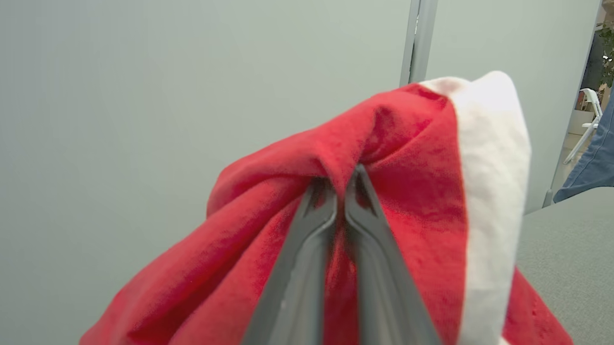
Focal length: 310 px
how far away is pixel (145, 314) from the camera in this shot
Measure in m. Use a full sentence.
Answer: Relative to the camera, pixel (145, 314) sits at a depth of 0.096 metres.
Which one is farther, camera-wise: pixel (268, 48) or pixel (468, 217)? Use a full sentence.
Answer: From the camera's viewpoint, the farther of pixel (268, 48) and pixel (468, 217) is pixel (268, 48).
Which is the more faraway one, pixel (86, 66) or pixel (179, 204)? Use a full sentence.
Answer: Out of pixel (86, 66) and pixel (179, 204), the one further from the camera is pixel (179, 204).
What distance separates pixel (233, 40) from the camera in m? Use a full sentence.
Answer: Pixel (233, 40) sits 0.485 metres from the camera.
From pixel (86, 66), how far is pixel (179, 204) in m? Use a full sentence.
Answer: Between pixel (86, 66) and pixel (179, 204), the distance is 0.247 metres.
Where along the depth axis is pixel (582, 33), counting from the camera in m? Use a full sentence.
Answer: Along the camera's viewing axis, pixel (582, 33) is 1.045 metres out.
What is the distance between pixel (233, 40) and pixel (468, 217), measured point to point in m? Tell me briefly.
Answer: Straight-line distance, pixel (233, 40) to pixel (468, 217): 0.487 metres.
